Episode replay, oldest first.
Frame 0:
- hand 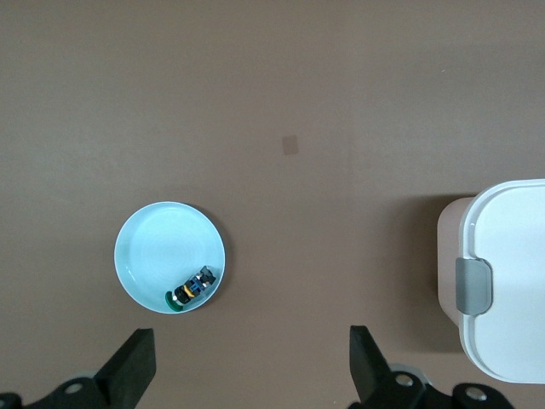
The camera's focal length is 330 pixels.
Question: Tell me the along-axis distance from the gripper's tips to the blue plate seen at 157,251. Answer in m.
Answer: 0.383 m

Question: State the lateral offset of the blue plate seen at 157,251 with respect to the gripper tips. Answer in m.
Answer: Left: 0.186 m

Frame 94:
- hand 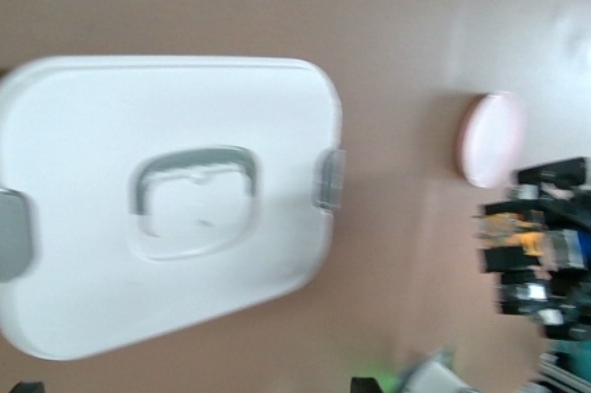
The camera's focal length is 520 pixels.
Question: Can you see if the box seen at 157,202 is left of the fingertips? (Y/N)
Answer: Y

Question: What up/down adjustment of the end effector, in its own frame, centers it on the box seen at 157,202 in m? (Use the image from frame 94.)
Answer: Up: 0.032 m

